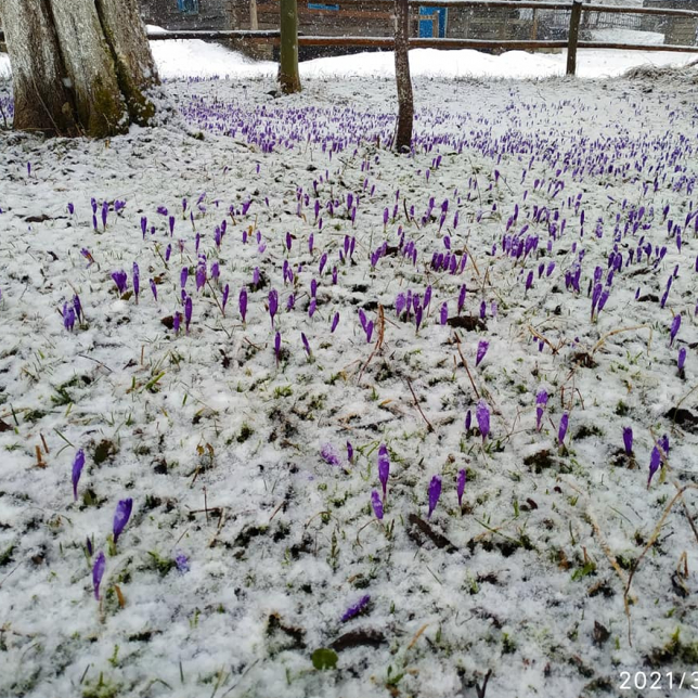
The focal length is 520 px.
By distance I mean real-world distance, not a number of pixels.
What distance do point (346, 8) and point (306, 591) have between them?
90.8ft

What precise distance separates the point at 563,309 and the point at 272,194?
2.88 m

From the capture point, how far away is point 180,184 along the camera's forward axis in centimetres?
483

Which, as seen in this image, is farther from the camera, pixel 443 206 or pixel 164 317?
pixel 443 206

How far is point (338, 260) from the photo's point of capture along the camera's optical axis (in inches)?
141

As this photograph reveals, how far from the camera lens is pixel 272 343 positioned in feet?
8.62

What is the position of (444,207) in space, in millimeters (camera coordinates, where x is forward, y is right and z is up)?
(4306, 795, 1172)

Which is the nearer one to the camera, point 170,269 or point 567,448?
point 567,448

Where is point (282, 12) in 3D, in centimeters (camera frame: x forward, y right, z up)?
(1103, -141, 714)

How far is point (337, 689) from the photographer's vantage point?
126 cm

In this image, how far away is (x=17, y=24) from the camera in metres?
5.03

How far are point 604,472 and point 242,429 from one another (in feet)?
4.51

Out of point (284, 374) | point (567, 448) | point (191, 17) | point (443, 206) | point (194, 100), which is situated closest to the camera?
point (567, 448)

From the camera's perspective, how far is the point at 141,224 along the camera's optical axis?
145 inches

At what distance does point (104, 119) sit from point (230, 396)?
4.58m

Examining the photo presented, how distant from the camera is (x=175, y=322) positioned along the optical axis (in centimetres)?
264

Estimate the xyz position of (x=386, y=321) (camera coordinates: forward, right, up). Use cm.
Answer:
(287, 21, 15)

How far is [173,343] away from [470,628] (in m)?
1.85

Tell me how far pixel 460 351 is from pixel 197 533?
141cm

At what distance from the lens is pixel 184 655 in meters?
1.31

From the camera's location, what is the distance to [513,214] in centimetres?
476

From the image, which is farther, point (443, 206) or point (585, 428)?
point (443, 206)

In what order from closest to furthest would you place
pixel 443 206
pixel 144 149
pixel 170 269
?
pixel 170 269
pixel 443 206
pixel 144 149
